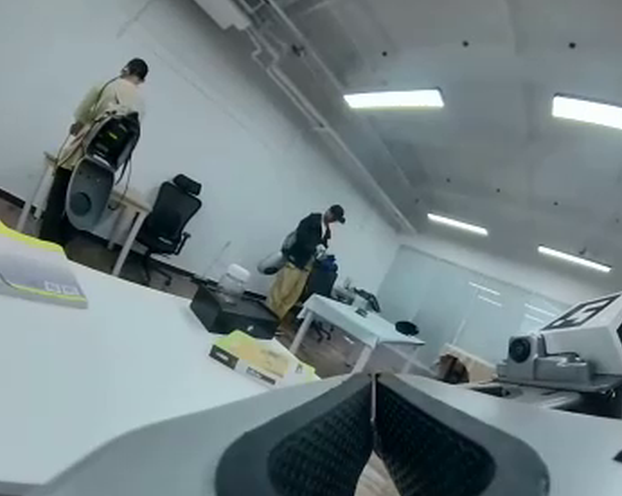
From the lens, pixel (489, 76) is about 2.21 metres away.
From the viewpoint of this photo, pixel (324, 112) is 3.72 metres away.
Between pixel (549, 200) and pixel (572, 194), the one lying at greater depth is pixel (549, 200).
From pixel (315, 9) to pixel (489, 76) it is 2.19 metres.
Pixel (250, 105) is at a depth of 3.50 metres.
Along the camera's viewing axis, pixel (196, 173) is 3.36 metres out.
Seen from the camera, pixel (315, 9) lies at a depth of 2.66 metres.
